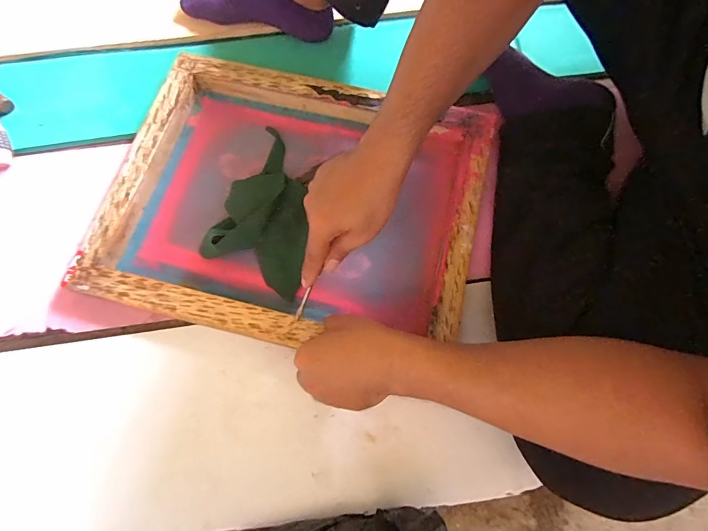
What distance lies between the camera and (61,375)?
0.468 meters

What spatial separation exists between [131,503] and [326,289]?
0.317m

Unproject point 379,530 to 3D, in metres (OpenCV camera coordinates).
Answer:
(0.026, 0.274, 0.403)

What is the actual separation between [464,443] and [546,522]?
124 millimetres

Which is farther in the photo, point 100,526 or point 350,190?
point 100,526

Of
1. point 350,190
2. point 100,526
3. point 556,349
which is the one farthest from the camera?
point 100,526

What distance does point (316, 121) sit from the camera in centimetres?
57.6

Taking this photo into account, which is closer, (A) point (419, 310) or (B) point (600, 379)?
(B) point (600, 379)

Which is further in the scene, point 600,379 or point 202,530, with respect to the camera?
point 202,530

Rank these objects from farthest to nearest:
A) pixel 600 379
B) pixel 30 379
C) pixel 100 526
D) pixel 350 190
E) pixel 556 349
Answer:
pixel 30 379 > pixel 100 526 > pixel 350 190 > pixel 556 349 > pixel 600 379

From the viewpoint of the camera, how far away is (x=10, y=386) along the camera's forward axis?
46.2 centimetres

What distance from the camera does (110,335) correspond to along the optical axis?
0.479 m

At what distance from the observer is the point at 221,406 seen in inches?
18.22

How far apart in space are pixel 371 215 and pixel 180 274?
0.284 m

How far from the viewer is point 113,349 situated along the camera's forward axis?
47.6cm

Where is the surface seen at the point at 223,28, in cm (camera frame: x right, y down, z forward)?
(-20.8, -37.6, 61.8)

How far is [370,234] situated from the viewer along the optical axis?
0.391m

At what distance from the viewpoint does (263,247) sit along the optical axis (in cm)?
49.6

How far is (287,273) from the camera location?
0.502 m

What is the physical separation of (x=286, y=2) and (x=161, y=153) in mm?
297

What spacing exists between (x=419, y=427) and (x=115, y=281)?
1.308 ft

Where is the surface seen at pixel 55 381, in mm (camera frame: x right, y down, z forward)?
(-358, 139, 467)
